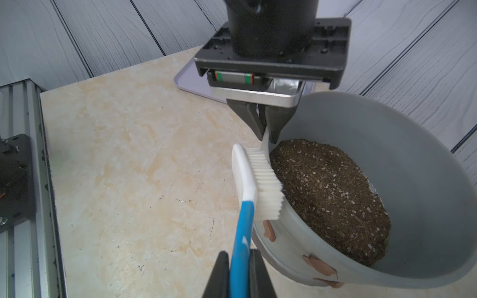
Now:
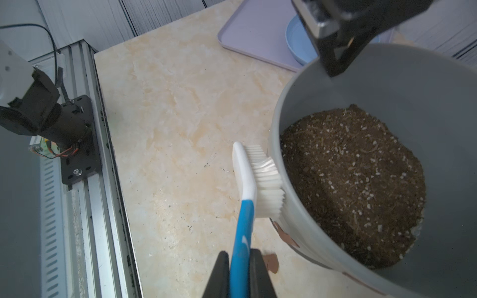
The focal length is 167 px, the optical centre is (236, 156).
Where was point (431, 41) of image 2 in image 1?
[338, 87]
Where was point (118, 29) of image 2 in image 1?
[72, 71]
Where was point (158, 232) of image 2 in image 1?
[103, 279]
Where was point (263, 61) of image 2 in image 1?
[216, 101]
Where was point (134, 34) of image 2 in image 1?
[90, 75]
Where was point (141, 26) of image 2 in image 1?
[98, 69]
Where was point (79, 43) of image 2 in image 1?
[23, 82]
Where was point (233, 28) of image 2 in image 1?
[189, 73]
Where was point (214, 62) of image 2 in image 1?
[171, 101]
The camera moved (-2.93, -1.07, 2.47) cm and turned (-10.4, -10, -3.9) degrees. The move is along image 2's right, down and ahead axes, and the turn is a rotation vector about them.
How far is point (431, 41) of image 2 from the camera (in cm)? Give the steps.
In image 1: (338, 87)
Lens distortion: small, but non-square pixels can throw off triangulation
Estimated depth ~ 35.3 cm
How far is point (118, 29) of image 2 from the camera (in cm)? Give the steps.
In image 1: (72, 71)
Lens distortion: small, but non-square pixels can throw off triangulation
Estimated depth ~ 48.1 cm
